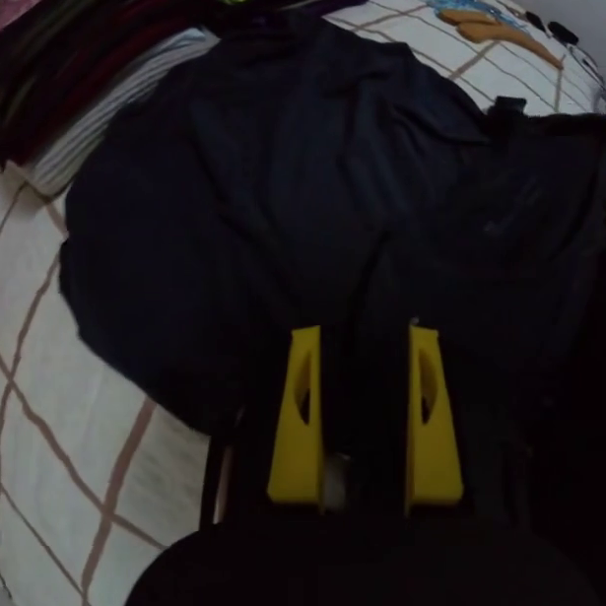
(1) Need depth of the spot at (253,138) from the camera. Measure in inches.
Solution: 10.7
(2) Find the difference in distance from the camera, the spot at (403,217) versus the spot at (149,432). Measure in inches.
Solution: 1.7
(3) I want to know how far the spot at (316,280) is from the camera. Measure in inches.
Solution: 9.4
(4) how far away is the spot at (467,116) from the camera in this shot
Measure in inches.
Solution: 12.1
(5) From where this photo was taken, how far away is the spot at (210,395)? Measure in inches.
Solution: 8.3
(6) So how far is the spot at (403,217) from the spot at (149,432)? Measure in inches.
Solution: 12.3
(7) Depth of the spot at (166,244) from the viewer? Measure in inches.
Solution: 9.5
